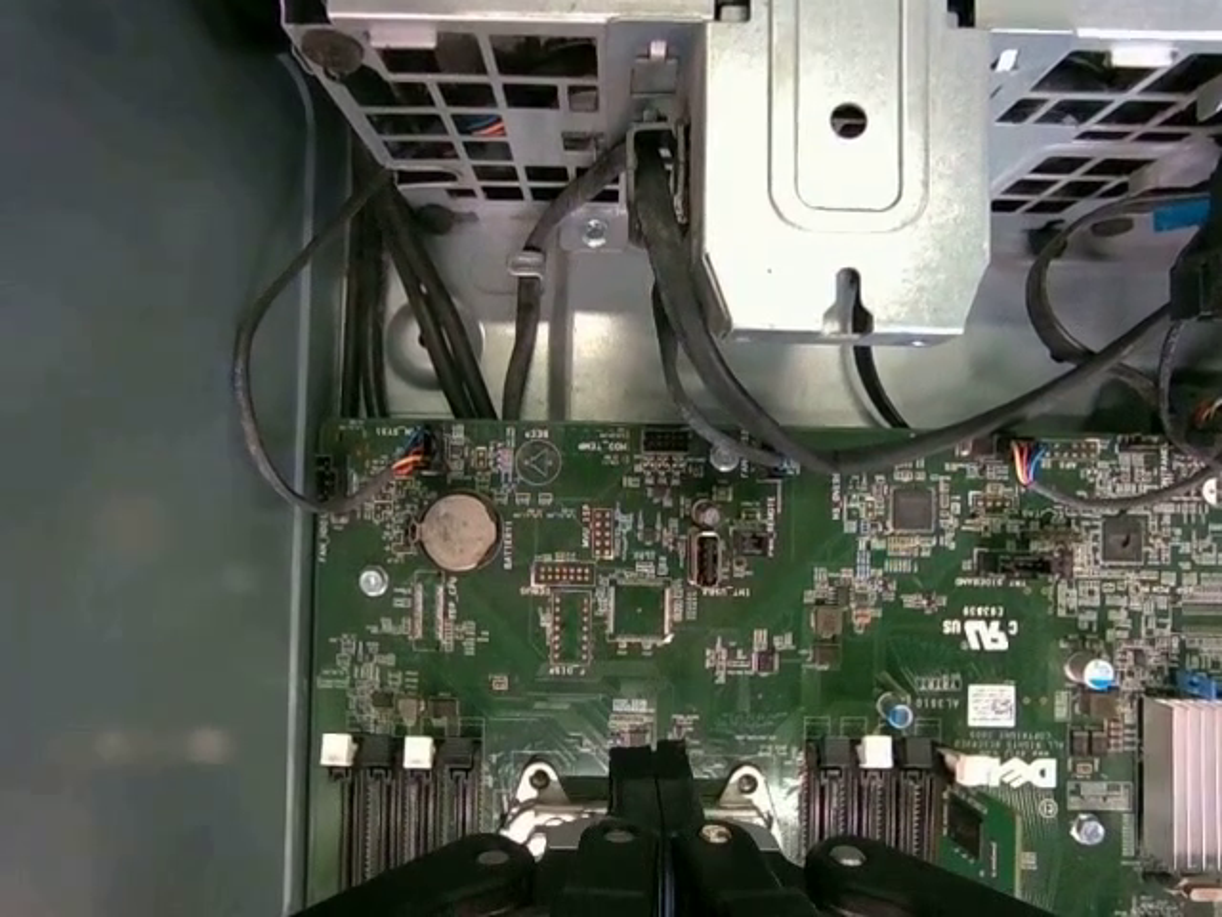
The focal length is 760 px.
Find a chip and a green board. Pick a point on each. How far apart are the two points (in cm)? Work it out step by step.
Chip: at (913, 514), depth ~ 20.6 cm
Green board: at (927, 583), depth ~ 20.6 cm
Difference across the image ~ 1.9 cm
Depth difference = 20.6 - 20.6 = 0.0 cm
Distance = sqrt(difference across the image**2 + depth difference**2) = sqrt(1.9**2 + 0.0**2) = 1.9 cm
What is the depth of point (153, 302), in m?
0.14
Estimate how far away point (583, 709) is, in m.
0.20
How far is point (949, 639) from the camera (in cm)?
20.5
